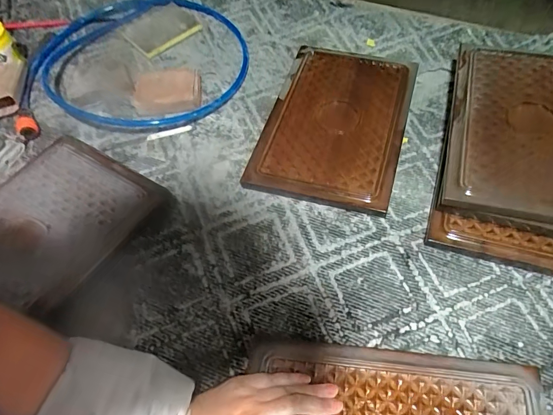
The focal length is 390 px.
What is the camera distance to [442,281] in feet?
1.524

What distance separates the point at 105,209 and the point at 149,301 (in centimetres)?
13.5

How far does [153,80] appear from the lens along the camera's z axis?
718mm

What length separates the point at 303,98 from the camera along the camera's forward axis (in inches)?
25.88

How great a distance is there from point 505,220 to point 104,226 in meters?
0.509

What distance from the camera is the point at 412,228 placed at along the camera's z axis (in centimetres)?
51.1

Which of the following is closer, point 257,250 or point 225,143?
point 257,250

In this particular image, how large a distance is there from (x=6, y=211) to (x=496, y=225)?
63.7 cm

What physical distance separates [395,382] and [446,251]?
0.184m

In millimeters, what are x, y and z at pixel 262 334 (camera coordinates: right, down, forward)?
(-16, 152, 458)

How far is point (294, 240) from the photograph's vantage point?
523 mm

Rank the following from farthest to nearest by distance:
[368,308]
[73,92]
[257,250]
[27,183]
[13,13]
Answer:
[13,13] > [73,92] > [27,183] > [257,250] > [368,308]

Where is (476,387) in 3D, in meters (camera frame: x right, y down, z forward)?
(0.210, 0.189, 0.377)

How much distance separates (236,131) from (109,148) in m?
0.202

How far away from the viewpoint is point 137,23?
85.5 cm

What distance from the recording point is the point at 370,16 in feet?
2.566

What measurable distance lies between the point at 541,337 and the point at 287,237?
12.99 inches

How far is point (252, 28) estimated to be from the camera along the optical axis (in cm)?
80.9

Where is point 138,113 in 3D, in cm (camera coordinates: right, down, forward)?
(-22.8, -15.5, 68.8)

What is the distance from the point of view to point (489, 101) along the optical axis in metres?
0.540

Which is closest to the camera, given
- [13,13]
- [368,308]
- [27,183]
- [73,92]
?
[368,308]

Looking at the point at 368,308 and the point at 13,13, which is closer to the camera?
the point at 368,308
